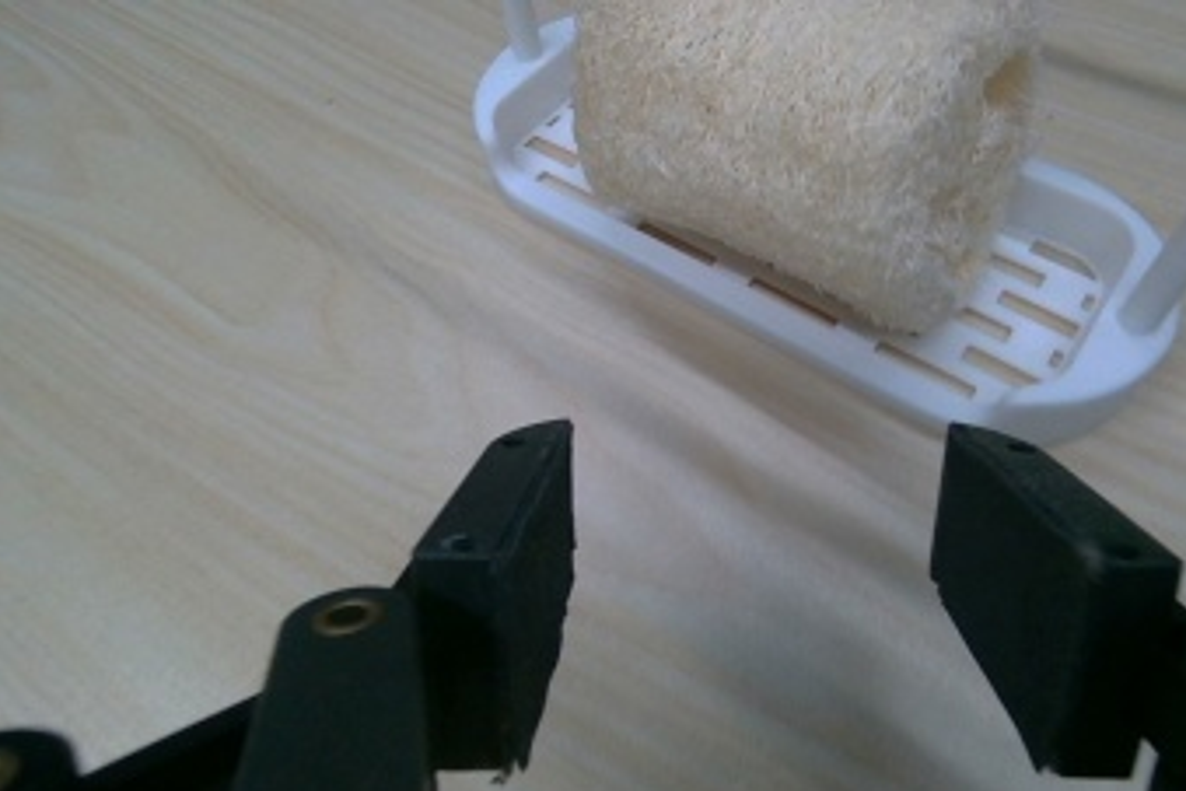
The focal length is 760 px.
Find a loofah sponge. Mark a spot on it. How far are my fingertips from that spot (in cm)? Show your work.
Where the fingertips would meet: at (741, 464), depth: about 11.2 cm
Loofah sponge: at (802, 127), depth: about 12.3 cm
Forward = object depth - fingertip depth = 12.3 - 11.2 = 1.1 cm
Right of the fingertips: about 1.1 cm
Down from the fingertips: about -5.4 cm
Straight-line distance = sqrt(forward^2 + right^2 + down^2) = sqrt(1.1^2 + 1.1^2 + (-5.4)^2) = 5.6 cm
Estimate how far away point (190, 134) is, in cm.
21.0
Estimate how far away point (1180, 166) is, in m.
0.185
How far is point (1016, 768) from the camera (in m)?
0.121
